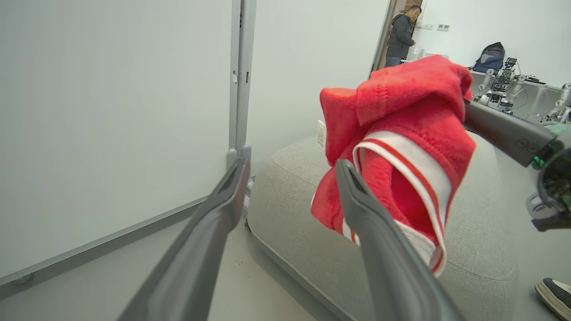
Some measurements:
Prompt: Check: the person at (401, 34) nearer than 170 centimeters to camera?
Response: no

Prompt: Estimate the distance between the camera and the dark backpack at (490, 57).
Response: ~290.1 centimeters

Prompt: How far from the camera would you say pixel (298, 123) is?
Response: ~102.4 centimeters

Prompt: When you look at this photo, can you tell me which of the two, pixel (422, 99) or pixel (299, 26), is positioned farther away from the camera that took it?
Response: pixel (299, 26)

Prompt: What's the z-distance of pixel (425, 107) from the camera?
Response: ~12.2 centimeters

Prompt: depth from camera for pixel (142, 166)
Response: ~56.1 centimeters

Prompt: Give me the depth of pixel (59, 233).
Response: ~47.1 centimeters

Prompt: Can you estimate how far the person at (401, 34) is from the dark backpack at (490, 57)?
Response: ~123.3 centimeters

